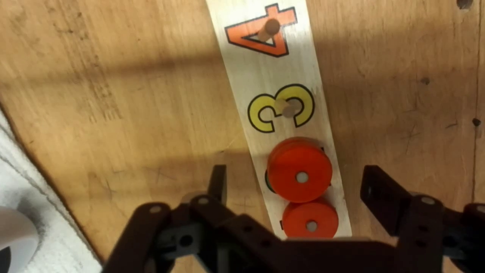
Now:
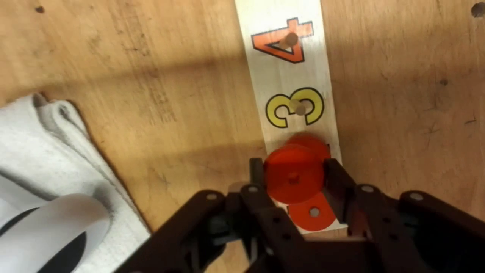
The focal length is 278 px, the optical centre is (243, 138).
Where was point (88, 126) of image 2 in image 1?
[12, 123]
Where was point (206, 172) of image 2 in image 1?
[158, 179]
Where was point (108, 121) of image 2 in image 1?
[38, 117]
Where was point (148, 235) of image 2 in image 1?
[89, 252]
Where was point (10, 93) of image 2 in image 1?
out of view
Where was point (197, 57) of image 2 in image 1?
[146, 43]
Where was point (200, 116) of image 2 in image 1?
[150, 114]
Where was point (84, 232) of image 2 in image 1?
[7, 250]
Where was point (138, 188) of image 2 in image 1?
[76, 197]
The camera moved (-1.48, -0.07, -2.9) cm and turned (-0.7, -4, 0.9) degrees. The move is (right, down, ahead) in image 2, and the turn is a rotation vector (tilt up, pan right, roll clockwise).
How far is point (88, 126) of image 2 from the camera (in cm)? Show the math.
In image 1: (12, 123)
Lens distortion: small
Without the rotation = (12, 123) rotated by (0.7, 4, -0.9) degrees = (43, 124)
Shift in x = 43 - 88 = -45 px
Pixels from centre = 43 - 243 = -200 px
Depth = (focal length * move right - pixels from centre * move ahead) / shift = (278 * (-1.48) - (-200) * (-2.9)) / (-45) = (-411.44 - 580) / (-45) = -991.44 / (-45) = 22.0 cm
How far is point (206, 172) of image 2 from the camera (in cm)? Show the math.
In image 1: (158, 179)
Lens distortion: small
Without the rotation = (158, 179) rotated by (0.7, 4, -0.9) degrees = (180, 176)
Shift in x = 180 - 206 = -26 px
Pixels from centre = 180 - 243 = -63 px
Depth = (focal length * move right - pixels from centre * move ahead) / shift = (278 * (-1.48) - (-63) * (-2.9)) / (-26) = (-411.44 - 182.7) / (-26) = -594.14 / (-26) = 22.9 cm
